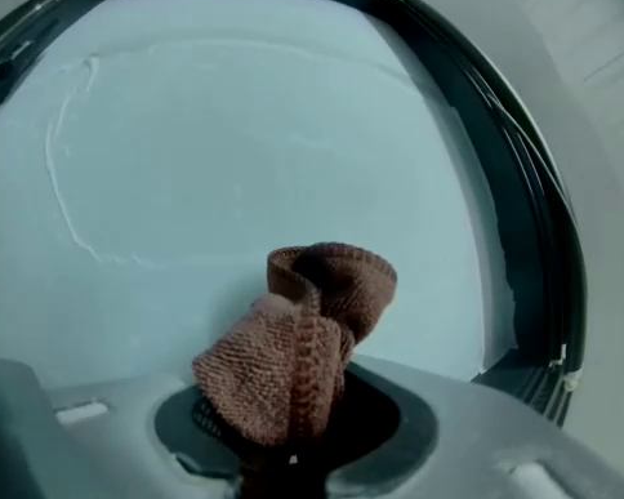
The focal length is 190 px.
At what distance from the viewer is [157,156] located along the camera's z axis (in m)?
0.104

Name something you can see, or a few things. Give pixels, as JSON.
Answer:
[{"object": "glass", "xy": [268, 154]}]

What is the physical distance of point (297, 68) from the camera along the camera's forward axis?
0.542 feet

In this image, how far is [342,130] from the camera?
16.2 cm

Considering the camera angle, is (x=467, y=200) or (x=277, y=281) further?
(x=467, y=200)

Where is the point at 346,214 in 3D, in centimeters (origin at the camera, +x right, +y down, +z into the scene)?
(2.6, -2.6, 14.4)

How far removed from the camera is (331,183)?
0.145m

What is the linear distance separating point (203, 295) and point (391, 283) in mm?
100

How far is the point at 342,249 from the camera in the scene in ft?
0.263

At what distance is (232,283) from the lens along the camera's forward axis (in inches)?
4.27

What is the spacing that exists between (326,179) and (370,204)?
0.135 ft

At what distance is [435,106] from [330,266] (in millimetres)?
350

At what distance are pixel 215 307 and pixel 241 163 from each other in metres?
0.098

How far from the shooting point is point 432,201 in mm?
185

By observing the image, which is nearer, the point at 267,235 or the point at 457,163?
the point at 267,235

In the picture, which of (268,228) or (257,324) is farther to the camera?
(268,228)

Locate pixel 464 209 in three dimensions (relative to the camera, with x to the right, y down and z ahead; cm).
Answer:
(18.9, -4.9, 20.7)

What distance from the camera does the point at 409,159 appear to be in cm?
18.6
